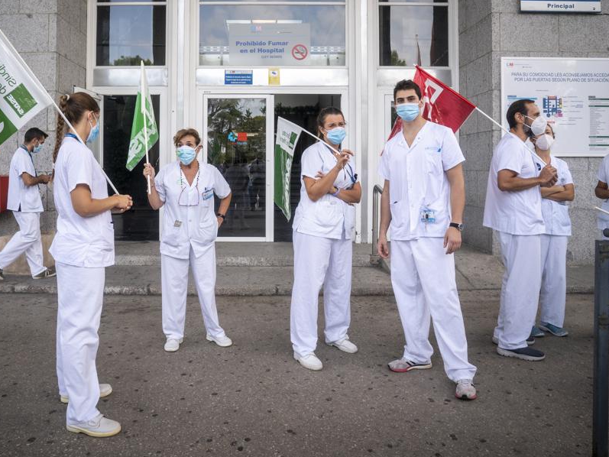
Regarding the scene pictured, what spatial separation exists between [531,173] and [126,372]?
3.52m

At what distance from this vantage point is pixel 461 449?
302 cm

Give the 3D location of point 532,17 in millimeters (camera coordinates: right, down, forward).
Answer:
(3407, -3160, 8786)

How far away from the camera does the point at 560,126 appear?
869 cm

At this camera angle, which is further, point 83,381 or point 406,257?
point 406,257

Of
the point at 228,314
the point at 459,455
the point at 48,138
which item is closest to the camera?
the point at 459,455

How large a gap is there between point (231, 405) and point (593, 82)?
778 cm

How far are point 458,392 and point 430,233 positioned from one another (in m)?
1.04

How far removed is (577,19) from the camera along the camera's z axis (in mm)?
8846

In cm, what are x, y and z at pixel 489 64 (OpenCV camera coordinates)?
(279, -248, 883)

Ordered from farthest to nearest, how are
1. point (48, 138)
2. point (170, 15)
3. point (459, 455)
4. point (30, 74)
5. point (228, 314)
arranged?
point (170, 15) → point (48, 138) → point (228, 314) → point (30, 74) → point (459, 455)

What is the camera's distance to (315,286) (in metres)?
4.42

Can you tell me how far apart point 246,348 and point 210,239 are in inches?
37.9

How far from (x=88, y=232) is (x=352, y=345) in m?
2.41

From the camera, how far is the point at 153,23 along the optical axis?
33.7 feet

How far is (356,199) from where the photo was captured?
4.54 meters

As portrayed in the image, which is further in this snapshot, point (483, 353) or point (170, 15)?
point (170, 15)

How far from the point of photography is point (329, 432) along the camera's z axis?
318 centimetres

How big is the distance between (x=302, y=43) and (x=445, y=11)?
2.65 metres

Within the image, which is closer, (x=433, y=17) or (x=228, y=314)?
(x=228, y=314)

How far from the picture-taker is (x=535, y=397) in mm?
3800

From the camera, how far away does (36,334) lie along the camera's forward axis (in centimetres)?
513

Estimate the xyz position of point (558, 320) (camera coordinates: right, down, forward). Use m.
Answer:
(2.29, 0.83, 5.33)
